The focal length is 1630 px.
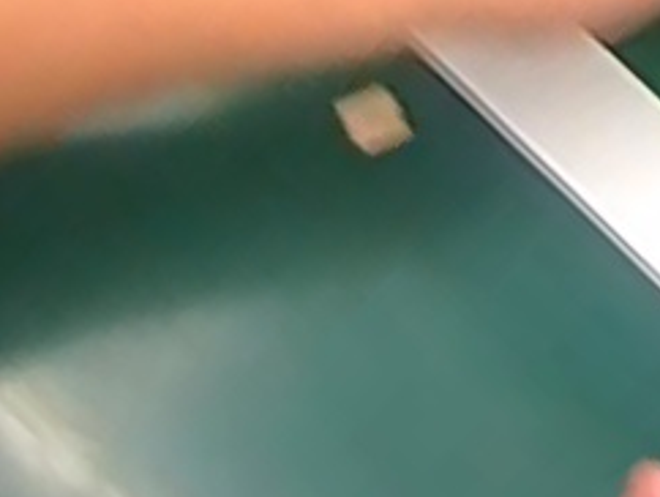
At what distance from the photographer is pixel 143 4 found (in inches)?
15.50

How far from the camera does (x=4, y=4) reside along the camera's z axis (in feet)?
1.243

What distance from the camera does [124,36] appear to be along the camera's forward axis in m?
0.395

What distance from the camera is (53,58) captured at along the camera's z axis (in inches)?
15.29

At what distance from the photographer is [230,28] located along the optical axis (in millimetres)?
403

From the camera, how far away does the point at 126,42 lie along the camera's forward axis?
396 millimetres

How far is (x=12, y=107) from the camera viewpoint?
39.0 cm
